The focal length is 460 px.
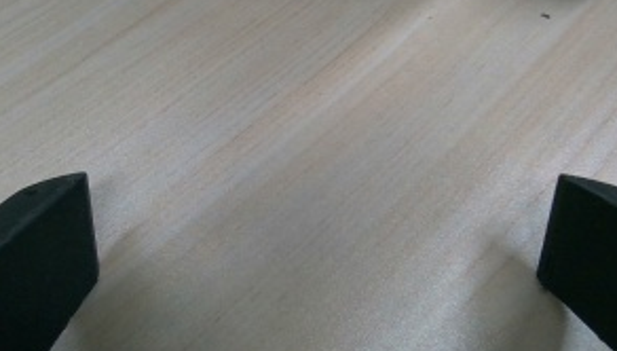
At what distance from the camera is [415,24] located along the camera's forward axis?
5.07 inches

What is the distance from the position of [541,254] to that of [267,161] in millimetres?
62

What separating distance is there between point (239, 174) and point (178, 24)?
0.163 ft

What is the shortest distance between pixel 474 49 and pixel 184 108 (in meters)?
0.08

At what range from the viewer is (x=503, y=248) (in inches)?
4.06

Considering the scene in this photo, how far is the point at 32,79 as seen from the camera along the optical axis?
11.3 cm

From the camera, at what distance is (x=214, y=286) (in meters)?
0.10

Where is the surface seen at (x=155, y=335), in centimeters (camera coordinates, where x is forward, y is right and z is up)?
(9.0, -3.1, -3.2)

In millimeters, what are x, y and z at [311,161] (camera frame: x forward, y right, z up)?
(109, 1, 3)

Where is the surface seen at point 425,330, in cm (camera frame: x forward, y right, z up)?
(9.5, 2.3, -3.1)

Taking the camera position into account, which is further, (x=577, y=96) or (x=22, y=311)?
(x=577, y=96)

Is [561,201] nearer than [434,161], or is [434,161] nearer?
[561,201]

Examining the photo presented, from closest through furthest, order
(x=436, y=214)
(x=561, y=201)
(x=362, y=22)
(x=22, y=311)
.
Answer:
1. (x=22, y=311)
2. (x=561, y=201)
3. (x=436, y=214)
4. (x=362, y=22)

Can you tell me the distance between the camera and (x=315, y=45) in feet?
0.41

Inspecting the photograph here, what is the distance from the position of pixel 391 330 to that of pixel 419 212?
0.088 ft

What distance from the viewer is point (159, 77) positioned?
0.12m

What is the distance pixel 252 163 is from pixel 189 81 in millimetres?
29

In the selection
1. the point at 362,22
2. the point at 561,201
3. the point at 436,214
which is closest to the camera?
the point at 561,201

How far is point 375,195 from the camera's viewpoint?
0.349 ft

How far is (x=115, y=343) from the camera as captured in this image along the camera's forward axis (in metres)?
0.09

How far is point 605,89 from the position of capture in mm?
123

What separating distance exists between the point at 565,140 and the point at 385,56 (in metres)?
0.05
